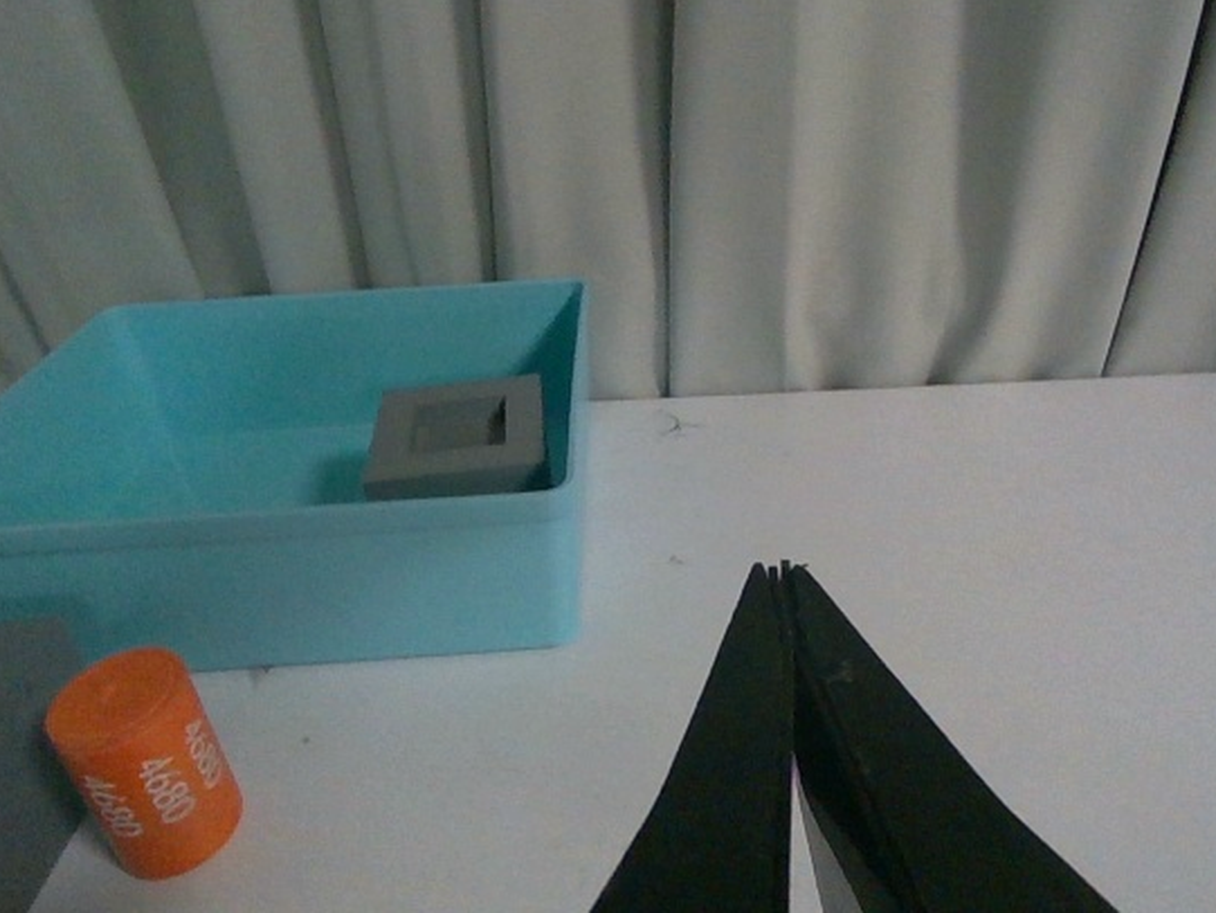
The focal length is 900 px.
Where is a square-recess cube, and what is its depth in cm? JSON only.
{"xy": [468, 439], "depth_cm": 47.8}
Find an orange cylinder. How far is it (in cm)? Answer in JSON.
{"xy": [126, 727], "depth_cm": 31.7}
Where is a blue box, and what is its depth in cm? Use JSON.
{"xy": [158, 491], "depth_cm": 57.5}
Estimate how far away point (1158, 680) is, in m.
0.422
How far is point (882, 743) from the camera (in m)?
0.070
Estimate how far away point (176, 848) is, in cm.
34.7
